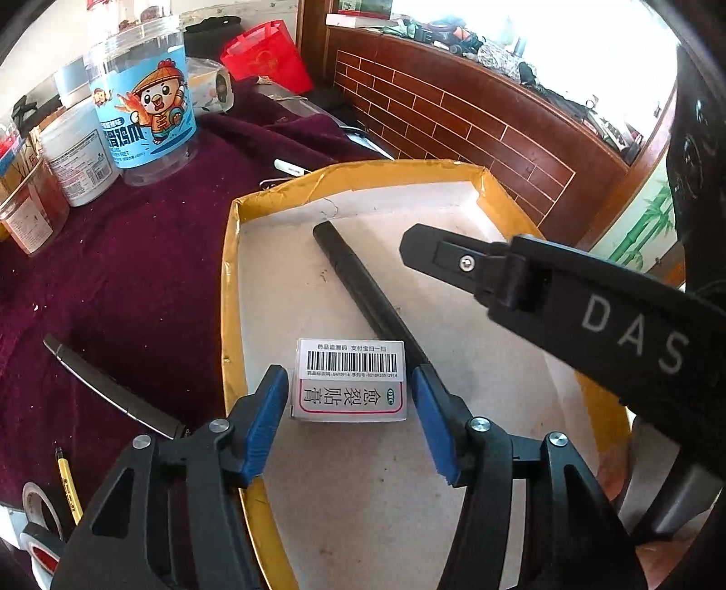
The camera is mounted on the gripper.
I'd like to know the width of the small white barcoded box. Tell me briefly.

I'd say 4.5 cm.

closer one? the blue cartoon label / the small white barcoded box
Tell me briefly.

Should be the small white barcoded box.

